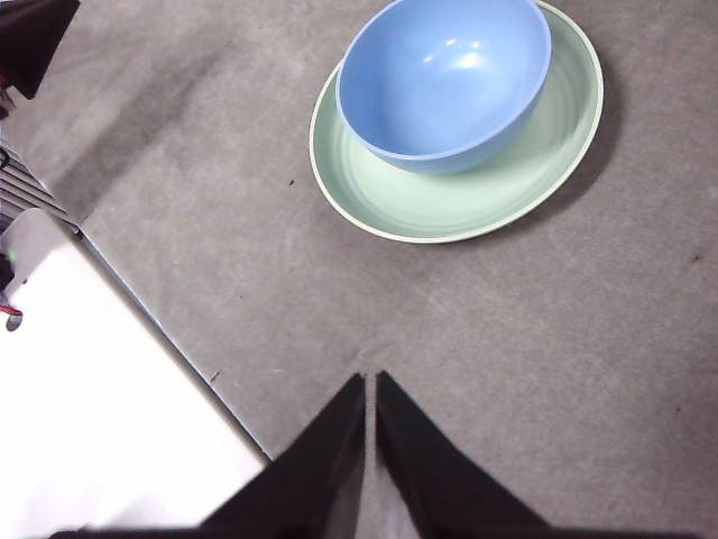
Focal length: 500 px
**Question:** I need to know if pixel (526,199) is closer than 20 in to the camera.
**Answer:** Yes

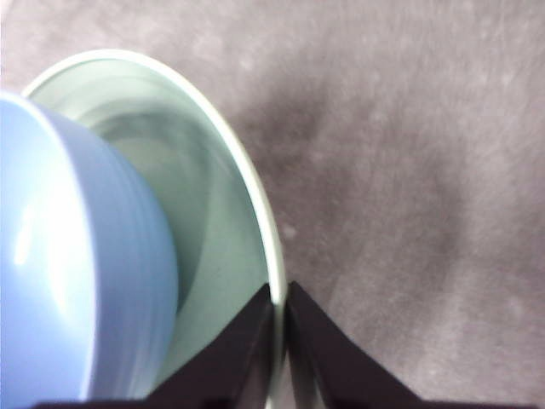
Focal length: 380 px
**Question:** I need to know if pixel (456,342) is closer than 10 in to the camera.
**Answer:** Yes

